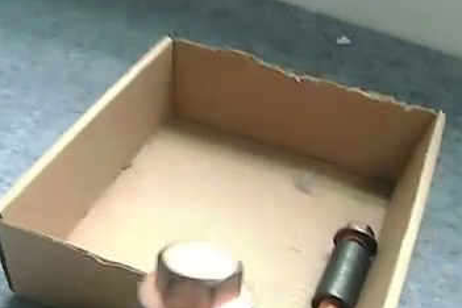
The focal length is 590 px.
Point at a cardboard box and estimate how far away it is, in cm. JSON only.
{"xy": [220, 146], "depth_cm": 33.5}
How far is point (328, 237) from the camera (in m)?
0.293
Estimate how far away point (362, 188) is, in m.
0.320
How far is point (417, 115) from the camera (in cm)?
29.5
